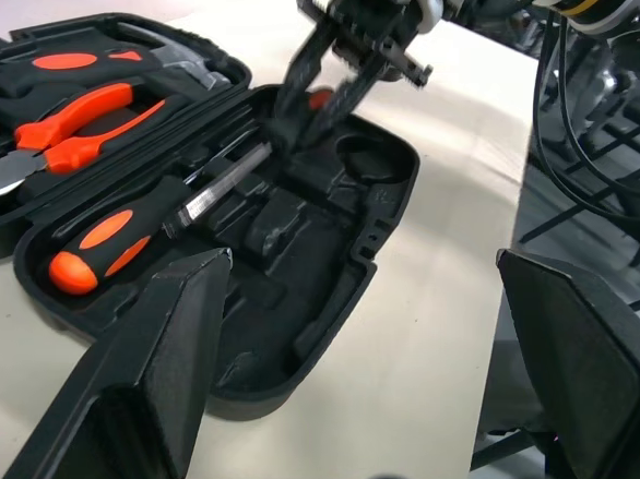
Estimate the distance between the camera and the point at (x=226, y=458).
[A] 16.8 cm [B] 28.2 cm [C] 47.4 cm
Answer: A
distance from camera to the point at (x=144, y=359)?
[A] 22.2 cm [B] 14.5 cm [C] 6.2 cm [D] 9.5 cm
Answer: C
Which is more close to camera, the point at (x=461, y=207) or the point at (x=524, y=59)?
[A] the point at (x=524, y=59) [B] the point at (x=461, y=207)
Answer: B
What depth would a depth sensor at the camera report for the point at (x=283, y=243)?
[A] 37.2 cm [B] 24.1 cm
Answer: B
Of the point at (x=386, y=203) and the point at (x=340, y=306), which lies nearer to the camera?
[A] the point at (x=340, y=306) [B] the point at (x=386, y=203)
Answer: A
